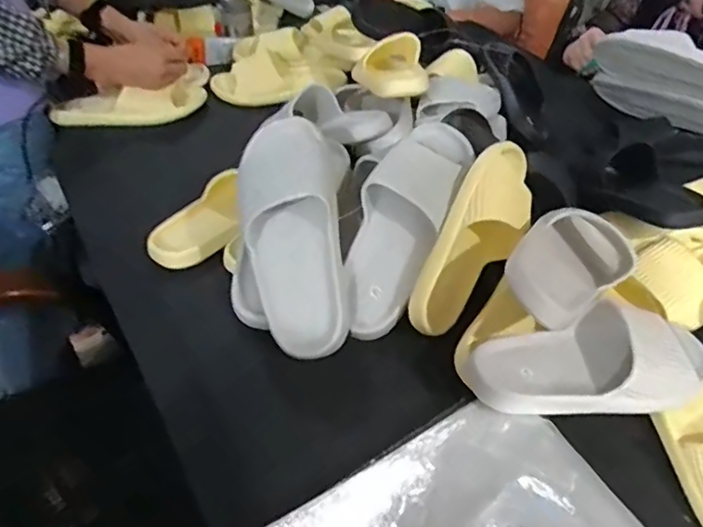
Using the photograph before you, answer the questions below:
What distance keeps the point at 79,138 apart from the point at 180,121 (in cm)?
16.9

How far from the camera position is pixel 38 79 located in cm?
91.8

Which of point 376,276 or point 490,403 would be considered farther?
point 376,276

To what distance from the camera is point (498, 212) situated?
24.87 inches

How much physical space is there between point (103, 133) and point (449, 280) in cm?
68.3

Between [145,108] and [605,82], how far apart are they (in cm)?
81.4

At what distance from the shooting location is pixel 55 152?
3.293 ft

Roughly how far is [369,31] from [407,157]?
1.546ft

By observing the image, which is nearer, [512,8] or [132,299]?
[132,299]

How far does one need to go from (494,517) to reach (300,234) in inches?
13.33

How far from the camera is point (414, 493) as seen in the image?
0.49 meters

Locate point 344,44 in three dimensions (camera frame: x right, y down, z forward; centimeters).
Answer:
(-1.2, -42.0, 110.4)

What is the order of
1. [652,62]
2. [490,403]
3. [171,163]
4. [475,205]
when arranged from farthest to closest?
[171,163] → [652,62] → [475,205] → [490,403]

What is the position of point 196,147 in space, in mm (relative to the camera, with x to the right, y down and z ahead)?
(-279, -211, 1061)

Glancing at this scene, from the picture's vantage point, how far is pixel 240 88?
41.99 inches

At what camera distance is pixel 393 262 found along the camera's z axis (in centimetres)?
65.7

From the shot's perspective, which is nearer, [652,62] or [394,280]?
[394,280]

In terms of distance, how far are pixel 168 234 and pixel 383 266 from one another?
0.28m

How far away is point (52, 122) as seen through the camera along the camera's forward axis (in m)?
0.99

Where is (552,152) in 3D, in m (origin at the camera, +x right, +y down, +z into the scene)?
(0.303, -0.167, 0.850)

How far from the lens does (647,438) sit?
554mm

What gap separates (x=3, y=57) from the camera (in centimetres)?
85.7

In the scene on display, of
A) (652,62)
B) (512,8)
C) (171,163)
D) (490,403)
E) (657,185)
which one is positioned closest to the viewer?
(490,403)
